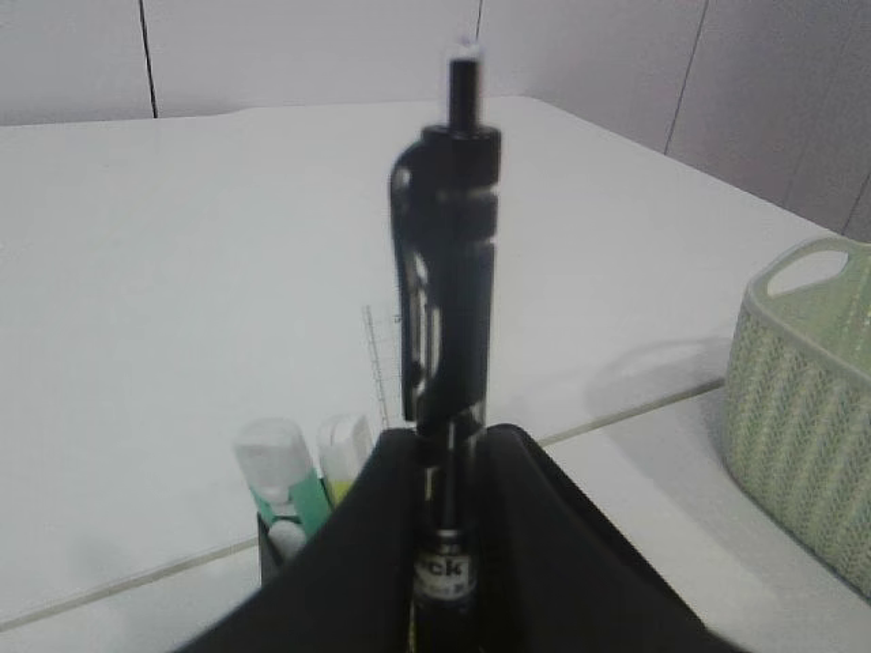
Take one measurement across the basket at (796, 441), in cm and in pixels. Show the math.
Real size ~ 12.9 cm
Edge pixels: (796, 248), (796, 536)
Apparent size = 536 - 248 = 288 px
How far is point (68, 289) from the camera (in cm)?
41.5
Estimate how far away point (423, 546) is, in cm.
10.7
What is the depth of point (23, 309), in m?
0.393
